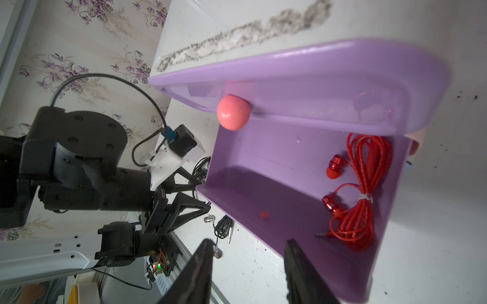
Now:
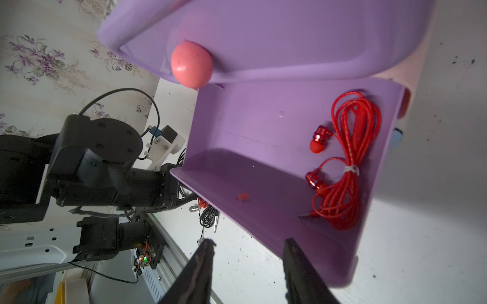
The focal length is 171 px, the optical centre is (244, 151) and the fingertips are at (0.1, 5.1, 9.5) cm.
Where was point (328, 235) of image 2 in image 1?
[344, 255]
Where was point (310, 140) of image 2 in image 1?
[327, 168]
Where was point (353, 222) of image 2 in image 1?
[369, 244]
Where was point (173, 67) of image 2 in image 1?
[218, 113]
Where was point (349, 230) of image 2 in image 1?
[365, 252]
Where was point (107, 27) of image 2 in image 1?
[160, 77]
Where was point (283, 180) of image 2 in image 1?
[301, 201]
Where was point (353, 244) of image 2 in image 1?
[369, 265]
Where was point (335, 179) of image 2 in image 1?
[350, 203]
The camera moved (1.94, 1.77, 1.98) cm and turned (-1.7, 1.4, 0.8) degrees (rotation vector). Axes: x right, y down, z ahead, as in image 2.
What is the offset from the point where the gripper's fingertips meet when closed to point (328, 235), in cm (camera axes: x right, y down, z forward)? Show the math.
Same point in image 1: (344, 255)
Lens distortion: small
Without the rotation = (344, 255) rotated by (1.7, -1.4, -0.8) degrees = (338, 245)
Shift in x = 338 - 328 = 10 px
Pixels from centre = 338 - 244 = 94 px
Depth = (focal length * move right - pixels from centre * move ahead) / shift = (171 * 1.94 - 94 * 1.98) / 10 = (331.74 - 186.12) / 10 = 145.62 / 10 = 14.6 cm
Right of the camera: about 7.2 cm
Down from the camera: about 6.7 cm
Offset = (right, down, depth) - fingertips = (7.2, 6.7, 14.6) - (0.1, 5.1, 9.5) = (7.1, 1.6, 5.1) cm
Between the fingers? no
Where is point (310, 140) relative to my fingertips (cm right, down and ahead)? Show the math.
Same point in image 1: (327, 168)
Lens distortion: small, but non-square pixels can throw off triangulation
Depth: about 16.0 cm
Right of the camera = (x - centre x) * depth / focal length = (310 - 244) * 16.0 / 171 = 6.2 cm
Down from the camera = (y - centre y) * depth / focal length = (140 - 151) * 16.0 / 171 = -1.0 cm
Offset = (right, down, depth) - fingertips = (6.2, -1.0, 16.0) - (0.1, 5.1, 9.5) = (6.1, -6.1, 6.5) cm
Between the fingers? no
